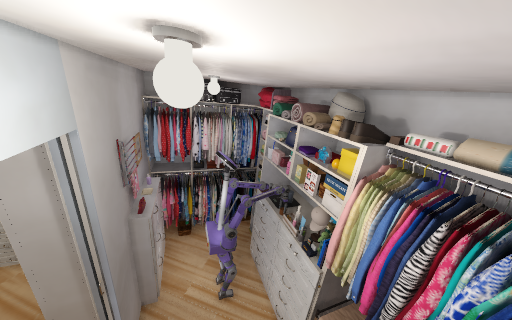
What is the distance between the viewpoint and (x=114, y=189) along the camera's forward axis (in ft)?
4.397

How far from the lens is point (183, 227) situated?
10.360ft

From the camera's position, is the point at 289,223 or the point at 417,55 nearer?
the point at 417,55

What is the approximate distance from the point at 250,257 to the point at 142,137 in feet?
7.392

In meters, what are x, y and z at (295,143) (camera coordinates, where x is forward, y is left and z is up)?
(1.601, -0.347, 0.145)

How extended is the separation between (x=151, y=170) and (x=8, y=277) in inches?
74.85

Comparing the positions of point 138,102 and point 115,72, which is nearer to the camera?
point 115,72

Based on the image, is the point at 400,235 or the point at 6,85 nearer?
the point at 6,85

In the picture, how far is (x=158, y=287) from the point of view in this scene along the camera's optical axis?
200.4 cm

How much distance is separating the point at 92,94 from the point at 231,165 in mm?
998

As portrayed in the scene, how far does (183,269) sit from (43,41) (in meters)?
2.610

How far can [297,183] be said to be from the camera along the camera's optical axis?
5.272 ft

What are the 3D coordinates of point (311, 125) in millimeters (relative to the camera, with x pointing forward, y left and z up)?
(1415, -432, 268)

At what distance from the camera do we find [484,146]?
2.311 ft

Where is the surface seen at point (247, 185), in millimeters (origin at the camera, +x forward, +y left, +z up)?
(1958, 91, -274)

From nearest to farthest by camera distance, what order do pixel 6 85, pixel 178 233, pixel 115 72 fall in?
pixel 6 85
pixel 115 72
pixel 178 233

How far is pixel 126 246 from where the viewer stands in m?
1.567

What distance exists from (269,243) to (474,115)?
6.314ft

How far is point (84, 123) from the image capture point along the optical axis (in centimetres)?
96.1

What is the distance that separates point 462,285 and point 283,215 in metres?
1.261

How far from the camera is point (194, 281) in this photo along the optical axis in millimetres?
2313

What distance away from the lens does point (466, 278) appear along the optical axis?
0.608 m

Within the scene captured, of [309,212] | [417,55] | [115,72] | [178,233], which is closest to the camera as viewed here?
[417,55]
